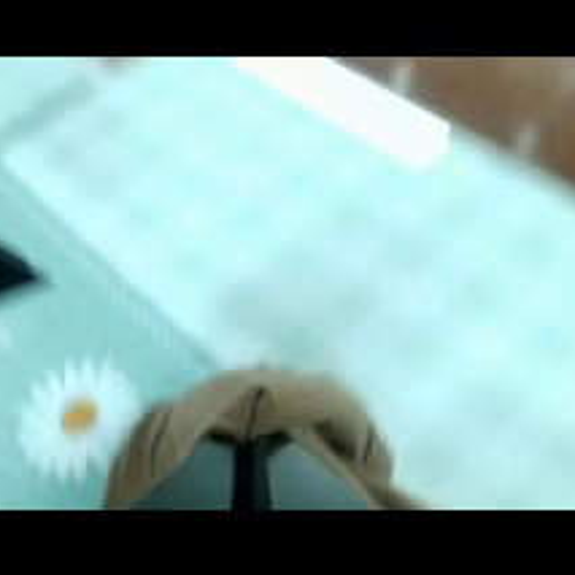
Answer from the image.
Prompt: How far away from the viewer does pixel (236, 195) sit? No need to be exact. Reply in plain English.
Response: Maybe 645 mm.

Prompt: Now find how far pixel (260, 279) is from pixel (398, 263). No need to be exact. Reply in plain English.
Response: ~130 mm

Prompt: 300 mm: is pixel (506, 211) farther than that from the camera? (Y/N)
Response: Y

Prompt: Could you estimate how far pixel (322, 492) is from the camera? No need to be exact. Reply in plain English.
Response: Its depth is about 137 mm.

